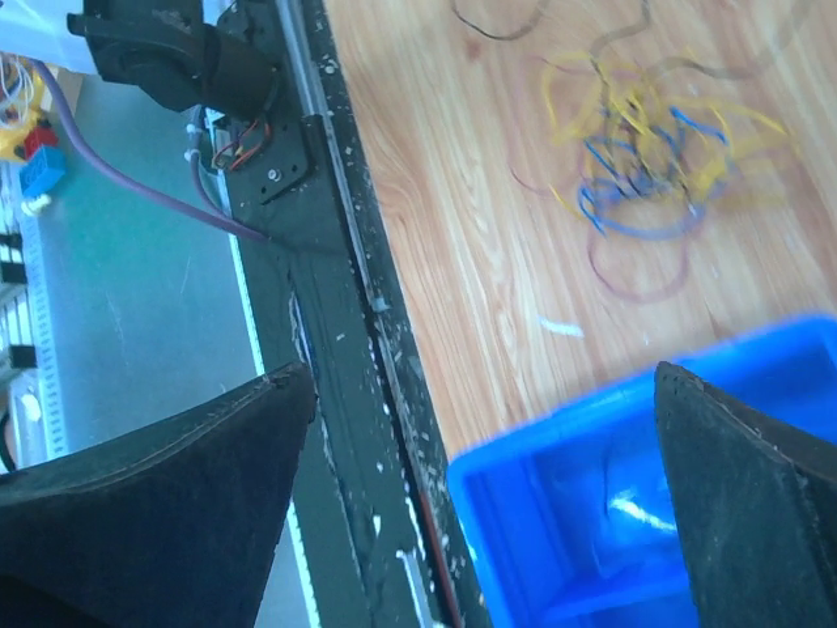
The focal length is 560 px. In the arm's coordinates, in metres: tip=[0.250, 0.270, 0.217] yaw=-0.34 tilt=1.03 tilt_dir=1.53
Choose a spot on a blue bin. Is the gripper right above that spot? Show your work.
Blue bin: at (560, 496)
Where the gripper would land: (646, 366)
Gap right in the image ~ -0.055 m
Gap up in the image ~ -0.080 m
Image right, in the arm's axes = (cos(yaw), sin(yaw)) = (cos(-0.34), sin(-0.34)) = (0.943, -0.333)
Image up, in the arm's axes = (-sin(yaw), cos(yaw)) = (0.333, 0.943)
Move = gap right * image right + gap up * image up = -0.055 * (0.943, -0.333) + (-0.080) * (0.333, 0.943) = (-0.079, -0.057) m
Target = tip + move = (0.250, 0.270) + (-0.079, -0.057) = (0.171, 0.213) m
Distance to move = sqrt((-0.079)**2 + (-0.057)**2) = 0.097 m
Lined up (within 0.02 m)? 0.097 >= 0.02, so no
